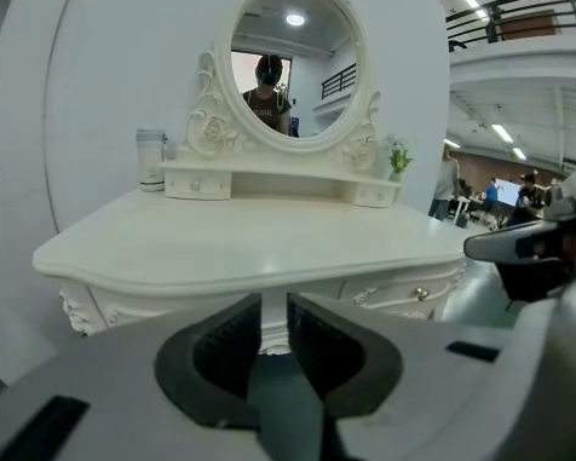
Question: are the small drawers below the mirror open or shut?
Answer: shut

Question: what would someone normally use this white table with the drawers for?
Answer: doing makeup and getting ready

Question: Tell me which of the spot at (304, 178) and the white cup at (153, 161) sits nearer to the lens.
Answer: The white cup at (153, 161)

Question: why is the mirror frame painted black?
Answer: It isn't black, the mirror frame is white or cream.

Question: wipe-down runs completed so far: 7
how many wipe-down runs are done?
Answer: 7 wipe-down runs are done so far.

